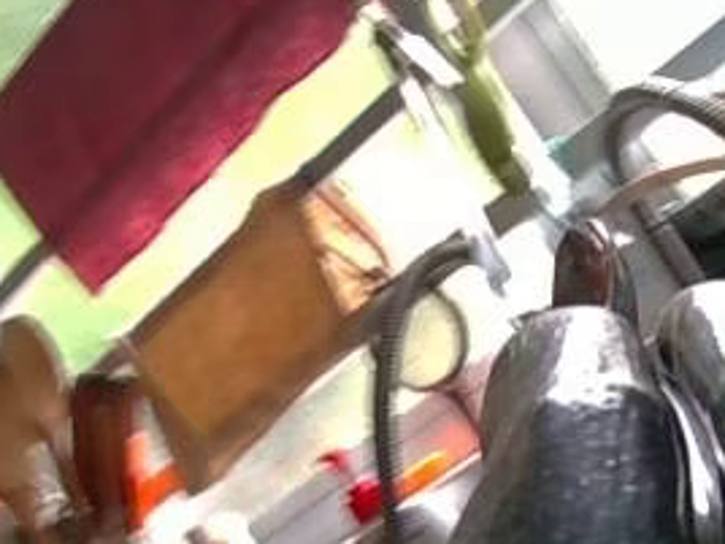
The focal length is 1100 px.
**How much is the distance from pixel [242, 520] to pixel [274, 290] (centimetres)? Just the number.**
19.7

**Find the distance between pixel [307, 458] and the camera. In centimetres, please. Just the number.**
84.5

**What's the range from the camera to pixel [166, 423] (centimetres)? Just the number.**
82.4

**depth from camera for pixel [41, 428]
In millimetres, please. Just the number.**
819

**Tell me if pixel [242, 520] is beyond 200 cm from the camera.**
no

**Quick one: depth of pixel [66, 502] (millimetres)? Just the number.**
816

